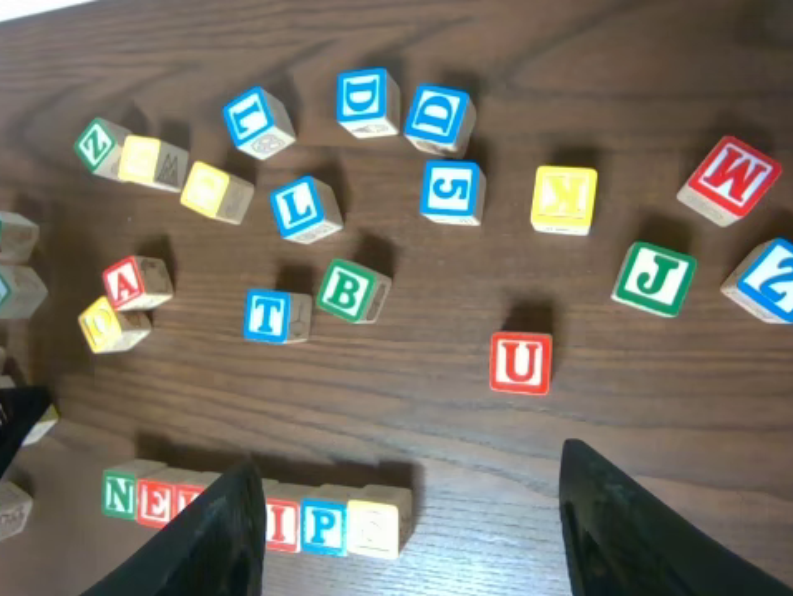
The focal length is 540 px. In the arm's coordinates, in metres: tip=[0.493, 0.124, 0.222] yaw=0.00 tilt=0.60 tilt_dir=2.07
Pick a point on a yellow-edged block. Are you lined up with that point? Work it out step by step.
Yellow-edged block: pixel (113, 331)
Spot straight below the gripper: (512, 396)
Error right in the image ≈ -0.267 m
Error up in the image ≈ 0.033 m
Image right, in the arm's axes = (cos(yaw), sin(yaw)) = (cos(0.00), sin(0.00)) = (1.000, 0.000)
Image up, in the arm's axes = (-sin(yaw), cos(yaw)) = (0.000, 1.000)
Move = error right × image right + error up × image up = -0.267 × (1.000, 0.000) + 0.033 × (0.000, 1.000) = (-0.267, 0.033) m
Goal = tip + move = (0.493, 0.124) + (-0.267, 0.033) = (0.226, 0.157) m
Distance to move = √((-0.267)² + 0.033²) = 0.269 m
Lined up (within 0.02 m)? 0.269 ≥ 0.02, so no
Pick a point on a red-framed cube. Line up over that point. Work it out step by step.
Red-framed cube: pixel (520, 359)
Spot straight below the gripper: (512, 396)
Error right in the image ≈ 0.004 m
Error up in the image ≈ 0.019 m
Image right, in the arm's axes = (cos(yaw), sin(yaw)) = (cos(0.00), sin(0.00)) = (1.000, 0.000)
Image up, in the arm's axes = (-sin(yaw), cos(yaw)) = (0.000, 1.000)
Move = error right × image right + error up × image up = 0.004 × (1.000, 0.000) + 0.019 × (0.000, 1.000) = (0.004, 0.019) m
Goal = tip + move = (0.493, 0.124) + (0.004, 0.019) = (0.497, 0.143) m
Distance to move = √(0.004² + 0.019²) = 0.019 m
Lined up already (within 0.02 m)? 0.019 < 0.02, so yes
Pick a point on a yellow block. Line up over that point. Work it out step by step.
Yellow block: pixel (563, 196)
Spot straight below the gripper: (512, 396)
Error right in the image ≈ 0.027 m
Error up in the image ≈ 0.103 m
Image right, in the arm's axes = (cos(yaw), sin(yaw)) = (cos(0.00), sin(0.00)) = (1.000, 0.000)
Image up, in the arm's axes = (-sin(yaw), cos(yaw)) = (0.000, 1.000)
Move = error right × image right + error up × image up = 0.027 × (1.000, 0.000) + 0.103 × (0.000, 1.000) = (0.027, 0.103) m
Goal = tip + move = (0.493, 0.124) + (0.027, 0.103) = (0.520, 0.227) m
Distance to move = √(0.027² + 0.103²) = 0.106 m
Lined up already (within 0.02 m)? 0.106 ≥ 0.02, so no
